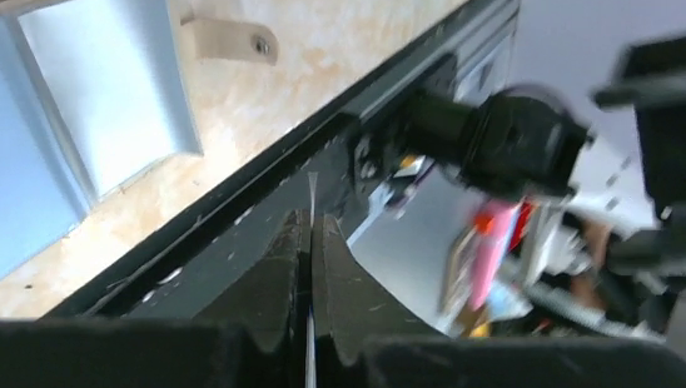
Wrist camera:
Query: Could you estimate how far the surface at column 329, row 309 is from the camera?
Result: 8.2 centimeters
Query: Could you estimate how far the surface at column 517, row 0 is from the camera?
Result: 70.0 centimeters
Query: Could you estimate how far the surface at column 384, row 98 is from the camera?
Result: 46.6 centimeters
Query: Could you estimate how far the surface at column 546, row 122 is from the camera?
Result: 43.6 centimeters
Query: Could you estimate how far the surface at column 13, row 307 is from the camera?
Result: 23.4 centimeters
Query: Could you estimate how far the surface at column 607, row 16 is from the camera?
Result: 66.1 centimeters
